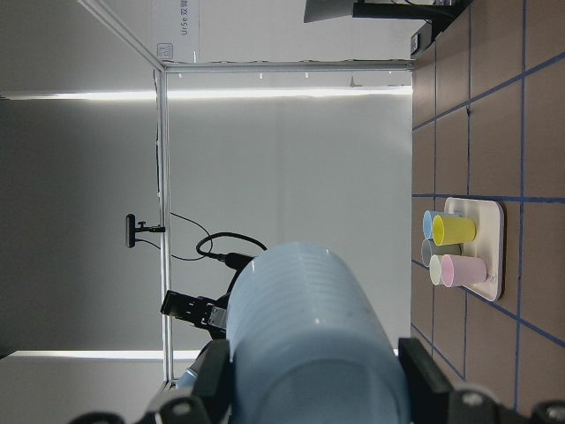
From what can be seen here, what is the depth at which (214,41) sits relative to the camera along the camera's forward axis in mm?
2596

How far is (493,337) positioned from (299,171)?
1.840m

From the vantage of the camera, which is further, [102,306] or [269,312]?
[102,306]

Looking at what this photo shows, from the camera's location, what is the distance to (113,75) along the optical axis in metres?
2.629

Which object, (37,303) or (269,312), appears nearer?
(269,312)

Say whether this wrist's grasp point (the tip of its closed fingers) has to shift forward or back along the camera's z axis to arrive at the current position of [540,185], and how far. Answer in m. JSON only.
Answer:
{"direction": "forward", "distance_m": 0.581}

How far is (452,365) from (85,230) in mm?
2368

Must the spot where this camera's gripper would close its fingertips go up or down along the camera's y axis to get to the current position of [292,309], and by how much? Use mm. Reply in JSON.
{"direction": "up", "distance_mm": 26}

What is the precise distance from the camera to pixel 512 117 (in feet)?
2.731

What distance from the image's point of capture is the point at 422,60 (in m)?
1.392

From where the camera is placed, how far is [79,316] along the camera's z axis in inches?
106.88

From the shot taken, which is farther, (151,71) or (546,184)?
(151,71)

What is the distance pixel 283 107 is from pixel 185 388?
2.600m

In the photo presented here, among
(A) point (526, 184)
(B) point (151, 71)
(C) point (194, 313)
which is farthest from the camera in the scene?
(B) point (151, 71)

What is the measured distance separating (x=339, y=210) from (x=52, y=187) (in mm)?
1879

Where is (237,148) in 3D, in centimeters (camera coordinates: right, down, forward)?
(-30.5, -40.8, 265.1)

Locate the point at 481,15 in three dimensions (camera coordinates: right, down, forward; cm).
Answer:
(46.4, -46.3, 96.3)

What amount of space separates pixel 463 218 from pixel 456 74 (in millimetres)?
400

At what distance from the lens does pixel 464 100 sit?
1.059 m

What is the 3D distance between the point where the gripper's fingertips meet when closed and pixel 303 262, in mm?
38

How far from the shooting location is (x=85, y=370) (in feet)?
8.649

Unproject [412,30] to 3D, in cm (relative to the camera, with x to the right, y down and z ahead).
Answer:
(49.1, -69.5, 156.9)

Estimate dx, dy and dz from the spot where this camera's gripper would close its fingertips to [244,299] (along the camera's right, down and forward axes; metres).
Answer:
(-0.027, -0.023, 0.001)

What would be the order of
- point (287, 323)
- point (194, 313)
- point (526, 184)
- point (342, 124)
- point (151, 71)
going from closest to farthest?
point (287, 323), point (194, 313), point (526, 184), point (151, 71), point (342, 124)

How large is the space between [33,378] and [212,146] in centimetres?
190.8

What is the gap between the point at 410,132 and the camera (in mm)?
1528

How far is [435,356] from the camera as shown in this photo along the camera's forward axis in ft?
4.208
